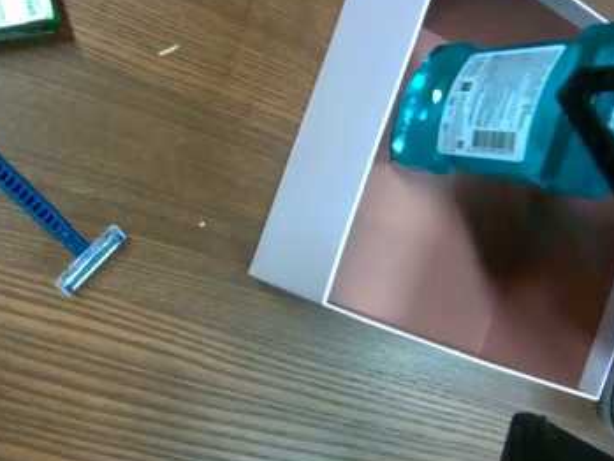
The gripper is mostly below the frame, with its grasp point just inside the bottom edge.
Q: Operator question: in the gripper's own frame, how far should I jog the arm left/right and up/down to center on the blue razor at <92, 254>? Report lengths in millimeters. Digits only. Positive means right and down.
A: (-72, 66)
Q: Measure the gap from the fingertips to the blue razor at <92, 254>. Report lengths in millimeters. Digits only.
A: 217
